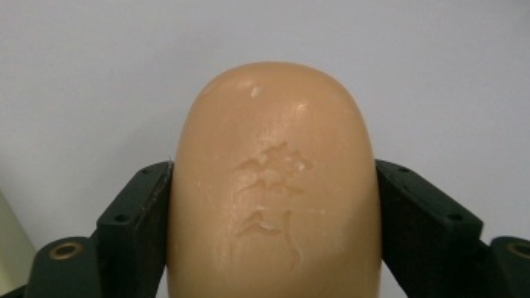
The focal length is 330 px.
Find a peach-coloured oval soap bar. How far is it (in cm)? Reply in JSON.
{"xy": [274, 231], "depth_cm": 7.3}
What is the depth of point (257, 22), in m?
0.218
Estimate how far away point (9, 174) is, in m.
0.181
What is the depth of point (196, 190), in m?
0.079
